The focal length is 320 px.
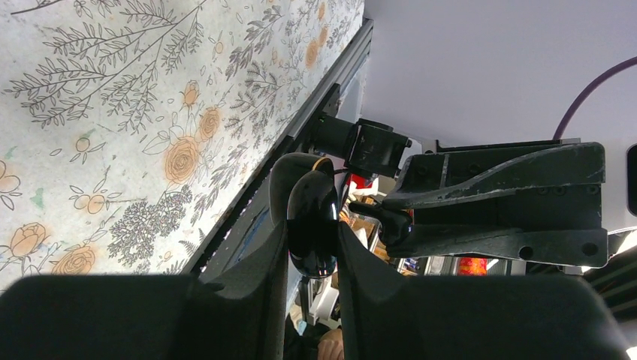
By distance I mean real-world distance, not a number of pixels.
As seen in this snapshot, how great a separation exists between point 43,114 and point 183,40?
104mm

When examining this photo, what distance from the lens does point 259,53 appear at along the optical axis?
0.324m

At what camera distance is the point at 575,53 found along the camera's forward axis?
1.925 ft

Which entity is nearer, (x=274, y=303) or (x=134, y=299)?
(x=134, y=299)

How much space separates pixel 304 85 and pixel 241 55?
172 mm

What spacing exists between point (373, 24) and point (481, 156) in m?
0.601

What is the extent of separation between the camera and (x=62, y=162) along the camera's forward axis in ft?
0.578

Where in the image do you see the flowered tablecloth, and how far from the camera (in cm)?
[113, 112], 19.5 cm

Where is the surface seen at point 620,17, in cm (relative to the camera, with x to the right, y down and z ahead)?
(48.7, -26.9, 52.0)

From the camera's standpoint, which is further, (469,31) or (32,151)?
(469,31)

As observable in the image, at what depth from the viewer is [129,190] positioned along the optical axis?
22.6cm

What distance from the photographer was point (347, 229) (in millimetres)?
129

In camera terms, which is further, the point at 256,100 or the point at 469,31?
the point at 469,31

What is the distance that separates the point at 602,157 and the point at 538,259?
0.062 m

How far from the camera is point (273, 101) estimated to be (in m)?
0.387

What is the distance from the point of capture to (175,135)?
0.828 feet

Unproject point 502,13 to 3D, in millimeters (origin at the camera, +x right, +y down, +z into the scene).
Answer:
(335, -311, 584)

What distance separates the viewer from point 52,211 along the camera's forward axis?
180 millimetres
